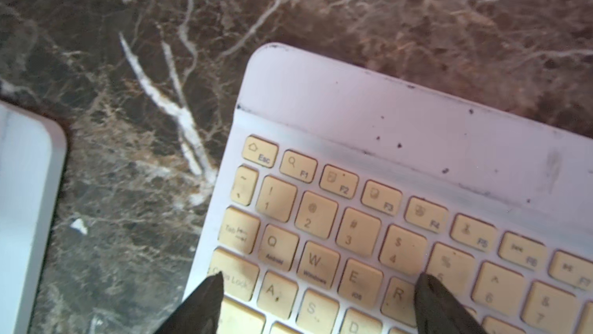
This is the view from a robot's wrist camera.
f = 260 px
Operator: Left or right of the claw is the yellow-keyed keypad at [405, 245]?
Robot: Right.
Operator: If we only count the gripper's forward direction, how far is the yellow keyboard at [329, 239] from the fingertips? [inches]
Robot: Around 0.3 in.
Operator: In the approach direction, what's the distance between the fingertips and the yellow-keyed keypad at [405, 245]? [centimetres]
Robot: Around 0.5 cm.
